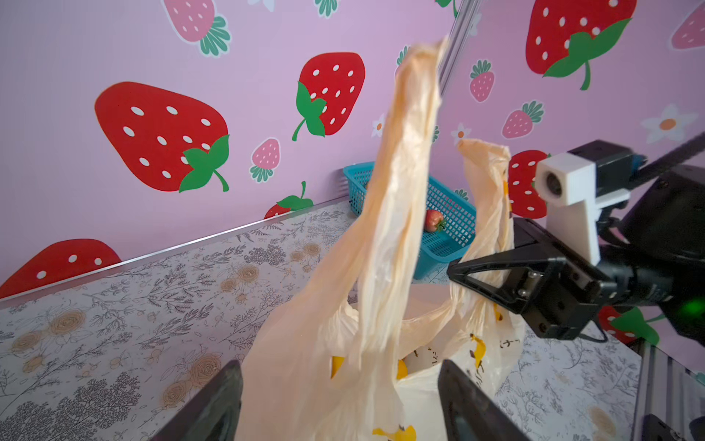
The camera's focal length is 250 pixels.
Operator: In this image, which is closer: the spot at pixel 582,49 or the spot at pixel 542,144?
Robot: spot at pixel 582,49
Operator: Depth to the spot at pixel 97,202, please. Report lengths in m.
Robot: 0.401
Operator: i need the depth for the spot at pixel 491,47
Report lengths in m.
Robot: 0.637
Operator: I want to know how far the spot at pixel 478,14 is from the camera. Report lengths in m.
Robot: 0.641
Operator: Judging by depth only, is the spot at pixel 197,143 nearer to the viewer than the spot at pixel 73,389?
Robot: No.
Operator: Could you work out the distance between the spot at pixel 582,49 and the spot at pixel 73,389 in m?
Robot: 1.035
